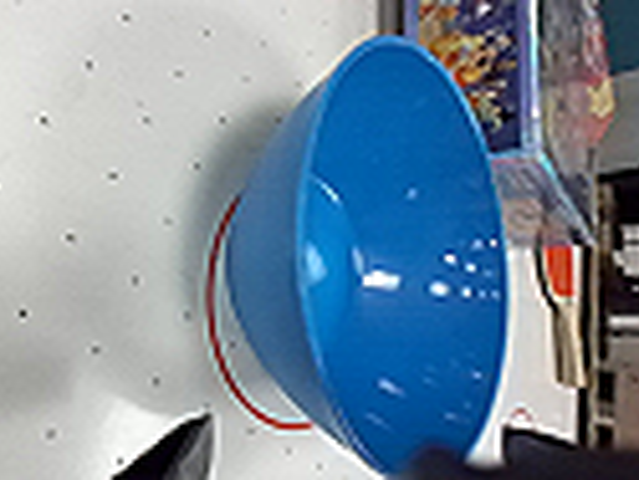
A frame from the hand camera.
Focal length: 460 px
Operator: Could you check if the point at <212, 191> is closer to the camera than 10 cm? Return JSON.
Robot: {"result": false}
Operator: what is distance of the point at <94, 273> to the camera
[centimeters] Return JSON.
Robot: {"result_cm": 14.1}
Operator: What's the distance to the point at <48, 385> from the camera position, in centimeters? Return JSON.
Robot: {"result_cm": 12.8}
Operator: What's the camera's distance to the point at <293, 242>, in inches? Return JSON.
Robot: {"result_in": 4.9}
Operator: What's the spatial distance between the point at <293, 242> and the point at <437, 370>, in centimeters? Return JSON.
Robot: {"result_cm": 12.3}
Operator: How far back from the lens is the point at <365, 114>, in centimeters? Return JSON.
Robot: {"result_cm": 19.9}
